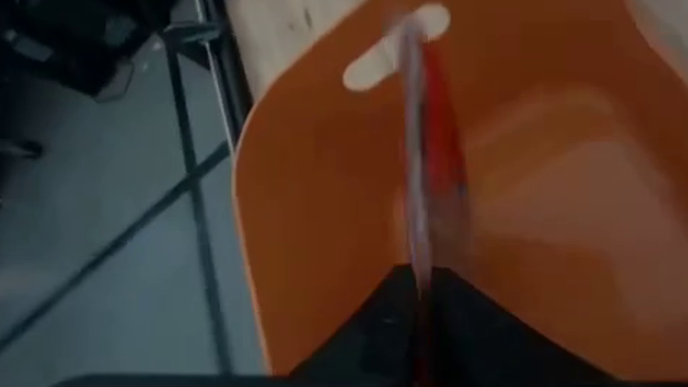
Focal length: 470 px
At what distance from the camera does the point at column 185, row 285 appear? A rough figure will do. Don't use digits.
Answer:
Six feet
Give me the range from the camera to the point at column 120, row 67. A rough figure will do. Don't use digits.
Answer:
Nine feet
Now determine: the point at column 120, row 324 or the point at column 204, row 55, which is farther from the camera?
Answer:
The point at column 120, row 324
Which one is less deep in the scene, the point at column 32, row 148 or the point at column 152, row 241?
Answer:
The point at column 152, row 241
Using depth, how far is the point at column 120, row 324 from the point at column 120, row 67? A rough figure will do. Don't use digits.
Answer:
Five feet
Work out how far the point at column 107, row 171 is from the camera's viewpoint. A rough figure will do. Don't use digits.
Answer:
Eight feet
